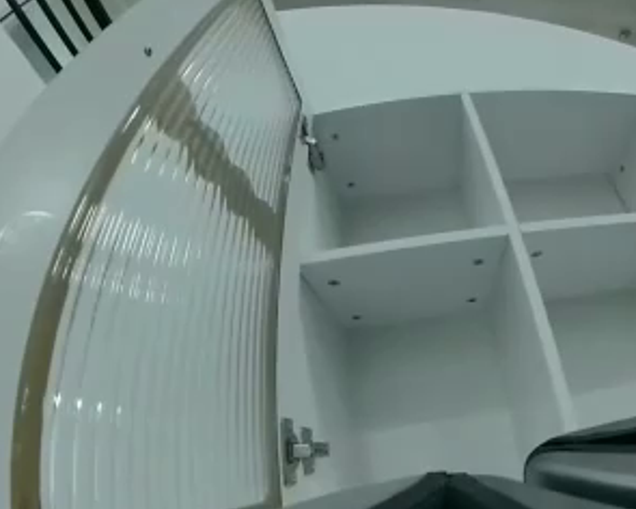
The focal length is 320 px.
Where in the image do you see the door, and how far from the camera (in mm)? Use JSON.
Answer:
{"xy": [167, 331], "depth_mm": 211}

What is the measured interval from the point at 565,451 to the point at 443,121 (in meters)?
0.61

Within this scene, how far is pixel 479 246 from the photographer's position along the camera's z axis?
369mm

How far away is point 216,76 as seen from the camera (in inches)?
12.35

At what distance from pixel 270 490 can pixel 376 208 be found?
595mm

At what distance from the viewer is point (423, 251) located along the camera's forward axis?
0.38 m

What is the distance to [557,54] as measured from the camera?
969 millimetres

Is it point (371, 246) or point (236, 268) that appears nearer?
point (236, 268)

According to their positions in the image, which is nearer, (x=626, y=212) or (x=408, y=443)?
(x=408, y=443)

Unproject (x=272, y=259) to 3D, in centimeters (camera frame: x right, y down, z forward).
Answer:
(-4.8, 0.5, 36.7)

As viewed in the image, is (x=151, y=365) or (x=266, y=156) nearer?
(x=151, y=365)

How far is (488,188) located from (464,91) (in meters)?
0.22

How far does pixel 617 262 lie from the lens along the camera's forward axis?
368 mm

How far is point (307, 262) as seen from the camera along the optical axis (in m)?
0.41

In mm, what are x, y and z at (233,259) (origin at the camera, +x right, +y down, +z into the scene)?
(-74, 4, 303)

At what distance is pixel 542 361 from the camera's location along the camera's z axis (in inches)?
10.44

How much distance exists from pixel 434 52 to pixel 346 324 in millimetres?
1113

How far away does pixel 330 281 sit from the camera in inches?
17.60
